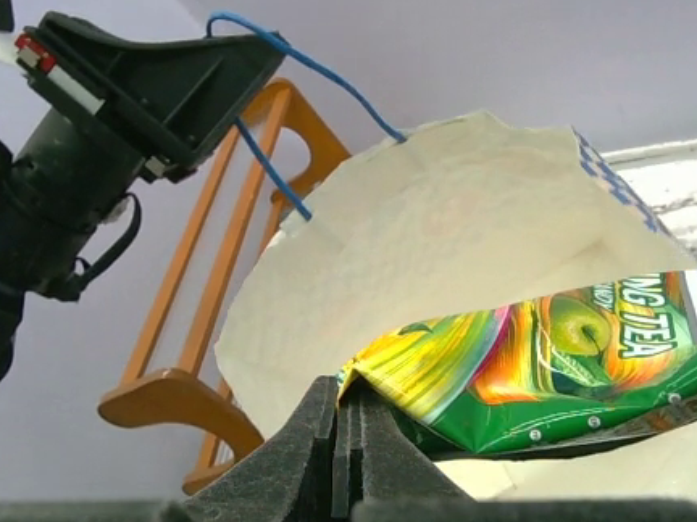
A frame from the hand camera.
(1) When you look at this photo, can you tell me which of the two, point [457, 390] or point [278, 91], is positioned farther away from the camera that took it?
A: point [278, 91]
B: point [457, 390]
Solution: A
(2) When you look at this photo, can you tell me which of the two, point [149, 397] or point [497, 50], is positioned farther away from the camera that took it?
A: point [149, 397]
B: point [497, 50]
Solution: B
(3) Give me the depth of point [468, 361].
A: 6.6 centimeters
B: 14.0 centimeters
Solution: B
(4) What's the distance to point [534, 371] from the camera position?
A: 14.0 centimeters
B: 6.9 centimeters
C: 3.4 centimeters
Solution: A
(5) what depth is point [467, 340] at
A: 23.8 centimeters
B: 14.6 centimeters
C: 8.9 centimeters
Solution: B
